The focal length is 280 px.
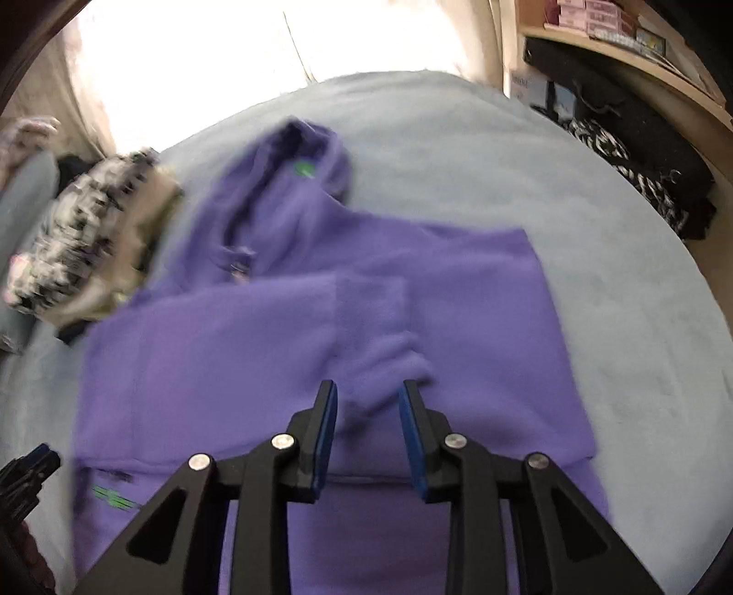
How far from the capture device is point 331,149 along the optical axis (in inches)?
13.17

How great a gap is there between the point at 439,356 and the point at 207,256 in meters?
0.251

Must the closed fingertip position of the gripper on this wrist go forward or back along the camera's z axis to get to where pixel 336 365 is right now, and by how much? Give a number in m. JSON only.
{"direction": "forward", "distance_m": 0.043}

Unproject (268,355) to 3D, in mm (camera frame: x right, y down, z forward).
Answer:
(-68, 28, 181)

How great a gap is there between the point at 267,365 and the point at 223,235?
0.166 m

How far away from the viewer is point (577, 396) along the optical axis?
13.6 cm

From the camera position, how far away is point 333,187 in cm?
27.2

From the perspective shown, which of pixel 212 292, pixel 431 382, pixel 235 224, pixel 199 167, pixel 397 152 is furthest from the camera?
pixel 199 167

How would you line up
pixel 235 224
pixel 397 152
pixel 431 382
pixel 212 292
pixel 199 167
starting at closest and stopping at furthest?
pixel 431 382 → pixel 212 292 → pixel 235 224 → pixel 397 152 → pixel 199 167

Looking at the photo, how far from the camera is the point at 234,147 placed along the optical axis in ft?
1.601

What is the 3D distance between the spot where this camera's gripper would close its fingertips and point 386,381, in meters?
0.032

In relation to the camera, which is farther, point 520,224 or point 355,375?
point 520,224

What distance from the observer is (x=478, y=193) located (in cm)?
27.8

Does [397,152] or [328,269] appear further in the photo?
[397,152]

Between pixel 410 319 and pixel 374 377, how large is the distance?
0.051 meters

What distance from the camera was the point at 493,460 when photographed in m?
0.070

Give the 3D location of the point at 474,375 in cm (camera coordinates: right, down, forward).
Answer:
(6.6, 3.7, 16.2)

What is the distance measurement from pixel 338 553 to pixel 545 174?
44.8cm

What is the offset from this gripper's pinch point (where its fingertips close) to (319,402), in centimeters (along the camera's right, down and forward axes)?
(-2.0, -0.3, -2.6)

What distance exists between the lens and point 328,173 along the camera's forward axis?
0.295 meters

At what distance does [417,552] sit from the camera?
10.8cm

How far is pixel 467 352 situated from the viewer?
0.562 ft

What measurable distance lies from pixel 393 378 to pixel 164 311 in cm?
23.3

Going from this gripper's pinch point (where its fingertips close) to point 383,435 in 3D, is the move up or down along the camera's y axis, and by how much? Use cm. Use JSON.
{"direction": "down", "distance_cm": 3.2}

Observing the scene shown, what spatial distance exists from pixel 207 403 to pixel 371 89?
2.651 feet

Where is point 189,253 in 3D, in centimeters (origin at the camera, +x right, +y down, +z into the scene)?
(-19.9, -6.9, 26.2)

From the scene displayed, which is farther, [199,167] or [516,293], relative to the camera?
[199,167]
